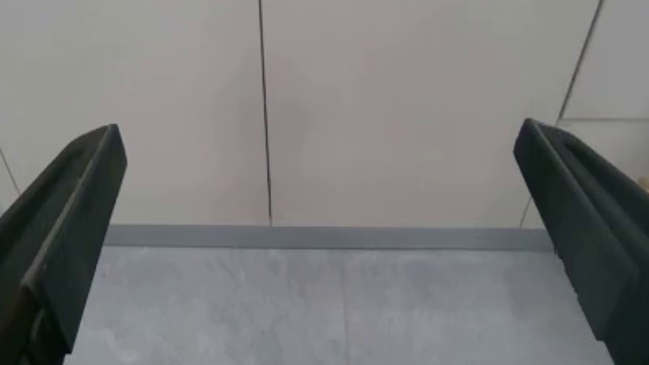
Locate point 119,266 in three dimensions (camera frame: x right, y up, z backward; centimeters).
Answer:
(-36.6, -15.0, -92.7)

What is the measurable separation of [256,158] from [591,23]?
465mm

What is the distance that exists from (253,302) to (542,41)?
1.904 ft

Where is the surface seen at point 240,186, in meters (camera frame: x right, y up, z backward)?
(-0.131, -0.006, -0.810)

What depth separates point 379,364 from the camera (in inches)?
31.90

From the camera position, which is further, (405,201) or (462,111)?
(405,201)

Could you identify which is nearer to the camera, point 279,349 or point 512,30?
point 512,30

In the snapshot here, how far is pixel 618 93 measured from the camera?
0.727 meters

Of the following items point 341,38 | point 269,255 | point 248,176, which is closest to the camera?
point 341,38

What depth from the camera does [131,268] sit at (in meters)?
0.926

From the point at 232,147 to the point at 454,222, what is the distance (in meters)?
0.377

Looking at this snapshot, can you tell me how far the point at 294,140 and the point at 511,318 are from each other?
459 mm

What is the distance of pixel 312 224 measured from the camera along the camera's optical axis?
0.872 metres

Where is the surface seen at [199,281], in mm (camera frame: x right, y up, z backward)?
(-218, -170, -913)

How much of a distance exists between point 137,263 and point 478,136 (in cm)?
61.5

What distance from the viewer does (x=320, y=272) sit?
941 mm

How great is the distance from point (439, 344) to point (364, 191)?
0.863ft

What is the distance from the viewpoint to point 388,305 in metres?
0.892

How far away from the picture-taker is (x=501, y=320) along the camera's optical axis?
2.885 ft

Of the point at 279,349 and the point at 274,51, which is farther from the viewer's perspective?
the point at 279,349

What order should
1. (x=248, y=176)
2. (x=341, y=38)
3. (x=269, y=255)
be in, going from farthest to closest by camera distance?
(x=269, y=255), (x=248, y=176), (x=341, y=38)

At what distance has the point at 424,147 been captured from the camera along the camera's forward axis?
2.527 feet

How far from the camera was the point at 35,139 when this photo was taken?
731 mm
